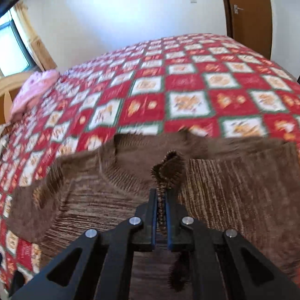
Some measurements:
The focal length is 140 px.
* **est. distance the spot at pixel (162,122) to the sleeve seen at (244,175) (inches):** 6
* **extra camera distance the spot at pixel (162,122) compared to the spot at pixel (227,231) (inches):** 7
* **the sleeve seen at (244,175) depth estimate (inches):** 6
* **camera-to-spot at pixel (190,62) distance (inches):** 15
